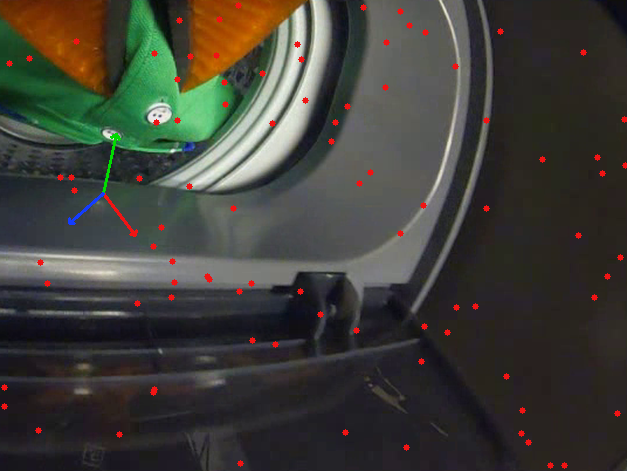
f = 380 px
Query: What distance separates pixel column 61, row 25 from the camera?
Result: Around 2.9 in.
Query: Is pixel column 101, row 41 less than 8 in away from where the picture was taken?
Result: Yep.
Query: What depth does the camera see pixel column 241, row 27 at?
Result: Around 3.8 in.
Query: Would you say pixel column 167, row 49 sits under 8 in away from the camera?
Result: Yep.
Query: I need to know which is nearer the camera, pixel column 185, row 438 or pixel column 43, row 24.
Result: Pixel column 43, row 24.
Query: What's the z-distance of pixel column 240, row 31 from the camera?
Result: Around 3.9 in.
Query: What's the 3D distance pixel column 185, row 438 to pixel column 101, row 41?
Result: Around 6.8 in.
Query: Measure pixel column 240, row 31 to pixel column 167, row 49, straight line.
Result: Around 1.0 in.
